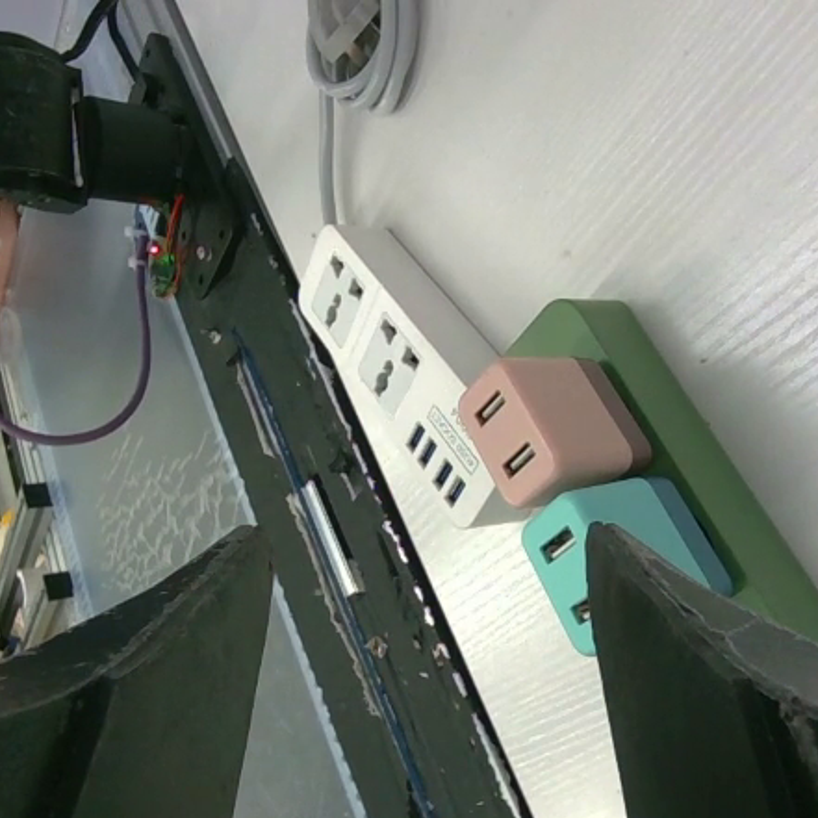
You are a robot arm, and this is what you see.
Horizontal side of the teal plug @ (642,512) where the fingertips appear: left
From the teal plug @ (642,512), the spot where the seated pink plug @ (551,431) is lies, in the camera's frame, 2.5 cm to the left, 2.2 cm up and 0.0 cm forward.
